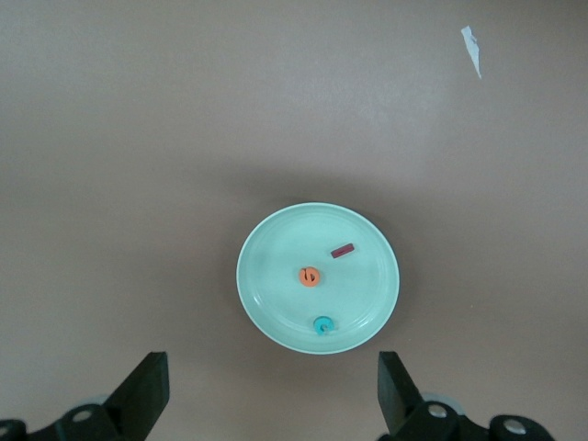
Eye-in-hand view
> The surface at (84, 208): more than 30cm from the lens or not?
Yes.
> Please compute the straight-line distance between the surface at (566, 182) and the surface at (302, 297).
Approximately 33.3cm.
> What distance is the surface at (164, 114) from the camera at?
Approximately 43.0cm.
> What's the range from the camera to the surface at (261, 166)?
Approximately 43.1cm.
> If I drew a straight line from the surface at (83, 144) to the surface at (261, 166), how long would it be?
Approximately 23.3cm.
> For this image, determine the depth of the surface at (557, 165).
Approximately 39.1cm.
